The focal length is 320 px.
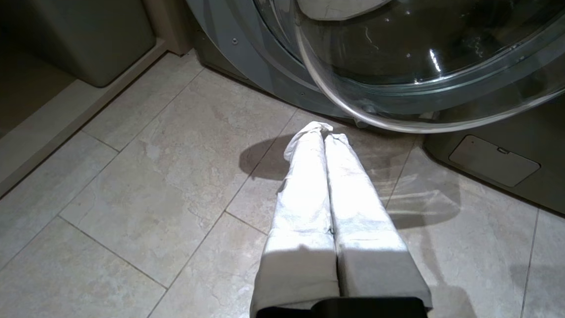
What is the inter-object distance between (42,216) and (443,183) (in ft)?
3.256

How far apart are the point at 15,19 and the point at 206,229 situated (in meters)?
0.715

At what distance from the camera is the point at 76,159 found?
0.860m

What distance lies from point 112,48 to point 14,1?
0.209 meters

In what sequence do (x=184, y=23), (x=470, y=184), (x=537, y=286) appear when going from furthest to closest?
(x=184, y=23) → (x=470, y=184) → (x=537, y=286)

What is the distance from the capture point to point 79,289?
69.4 centimetres

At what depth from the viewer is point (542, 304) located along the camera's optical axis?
66.0 centimetres

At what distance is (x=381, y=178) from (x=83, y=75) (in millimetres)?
853

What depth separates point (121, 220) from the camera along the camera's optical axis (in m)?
0.769

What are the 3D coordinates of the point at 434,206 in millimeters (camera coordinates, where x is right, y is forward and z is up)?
(374, 780, -117)

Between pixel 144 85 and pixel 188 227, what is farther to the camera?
pixel 144 85

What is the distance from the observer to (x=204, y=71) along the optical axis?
1.017 meters

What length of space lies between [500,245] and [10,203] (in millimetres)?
1178

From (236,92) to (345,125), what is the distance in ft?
1.122

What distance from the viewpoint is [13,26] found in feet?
2.855

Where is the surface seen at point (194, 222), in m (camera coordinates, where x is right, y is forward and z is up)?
(-0.208, 0.763, -0.150)

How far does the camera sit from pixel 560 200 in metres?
0.716

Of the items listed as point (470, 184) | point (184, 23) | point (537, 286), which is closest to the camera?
point (537, 286)

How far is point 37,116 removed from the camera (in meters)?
0.887

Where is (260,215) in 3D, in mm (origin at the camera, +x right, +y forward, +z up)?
(-54, 772, -135)

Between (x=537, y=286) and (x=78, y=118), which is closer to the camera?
(x=537, y=286)

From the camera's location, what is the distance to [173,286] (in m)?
0.691

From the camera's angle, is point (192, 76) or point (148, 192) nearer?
point (148, 192)
